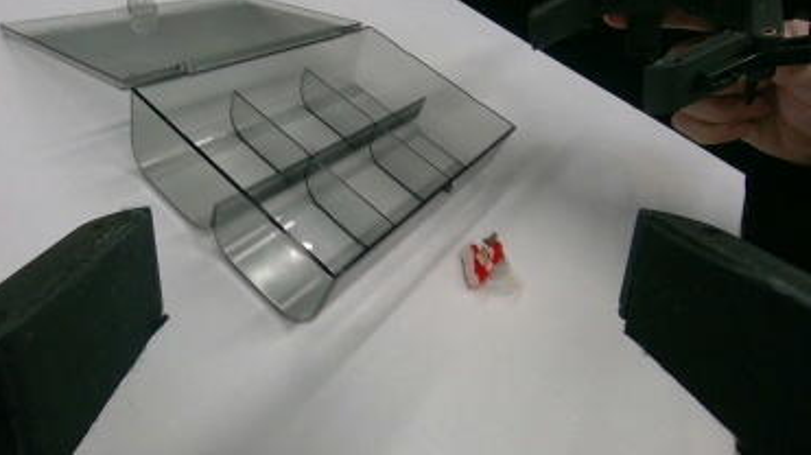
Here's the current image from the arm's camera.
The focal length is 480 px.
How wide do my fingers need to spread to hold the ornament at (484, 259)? ~2.3cm
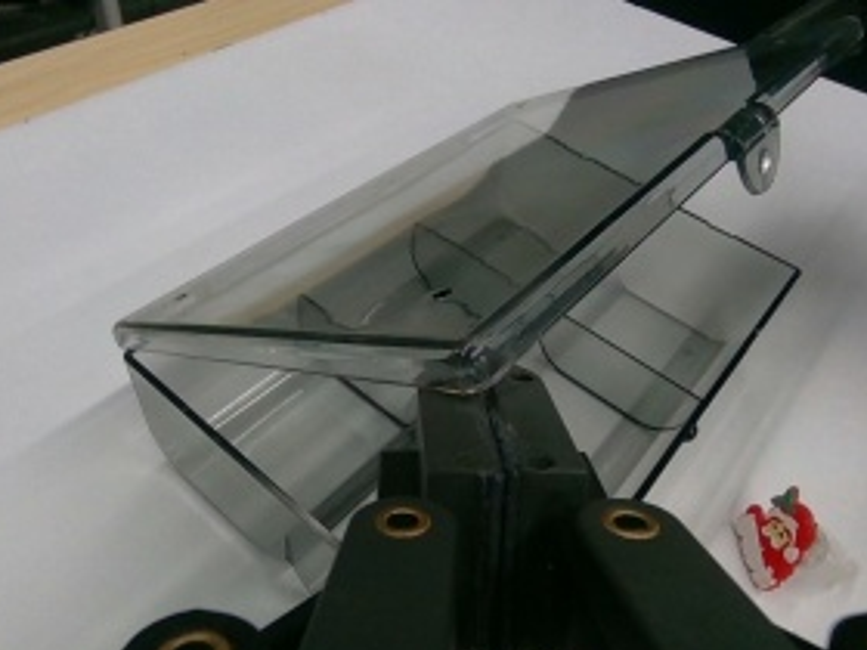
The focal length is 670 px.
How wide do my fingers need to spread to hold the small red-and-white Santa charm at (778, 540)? ~2.5cm
